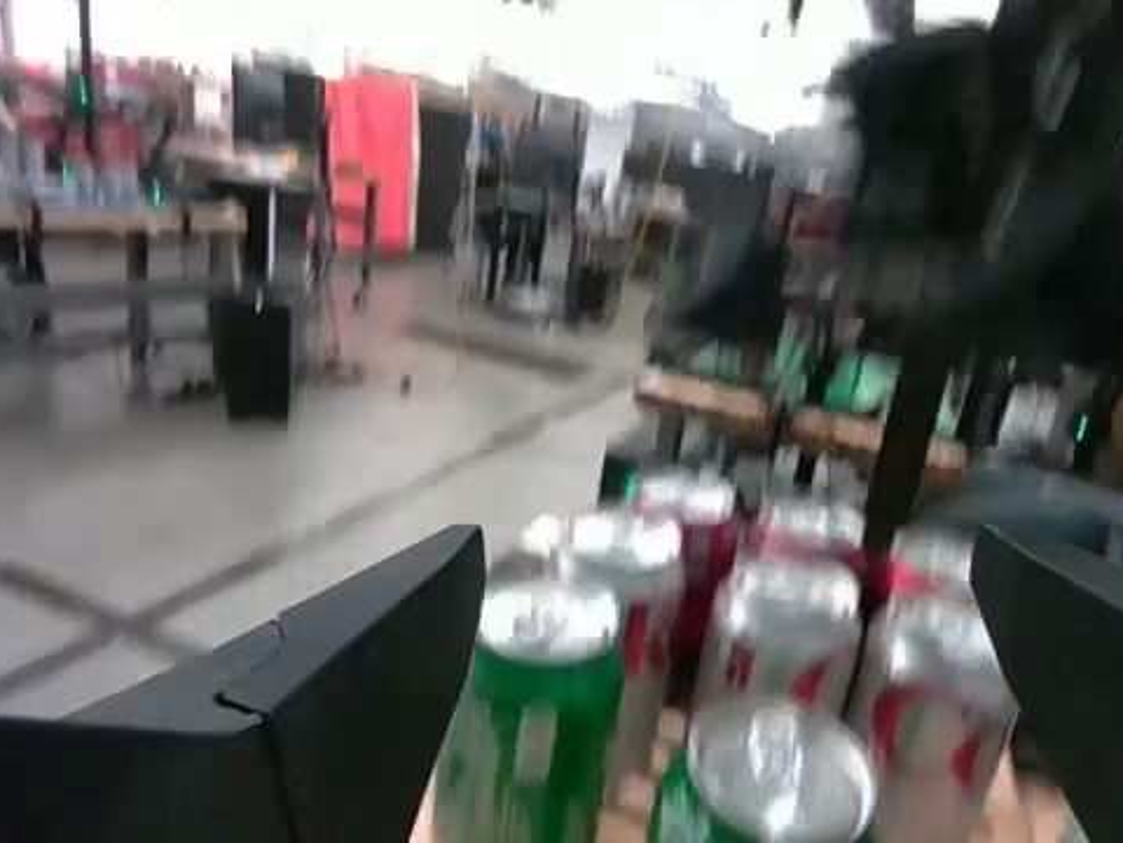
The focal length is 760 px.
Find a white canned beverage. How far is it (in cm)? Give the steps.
Position in the image: (618, 546)
Edge pixels: (616, 512), (635, 771)
Size in pixels = √((635 - 616)² + (771 - 512)²) = 260 px
Physical size ≈ 12.3 cm
Depth = focal length × physical size / size in pixels = 760 × 12.3 / 260 = 36.0 cm
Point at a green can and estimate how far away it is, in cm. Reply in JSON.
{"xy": [518, 783], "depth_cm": 25.6}
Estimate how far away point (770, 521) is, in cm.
39.2
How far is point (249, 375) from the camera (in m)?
3.34
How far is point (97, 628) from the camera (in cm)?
192.1
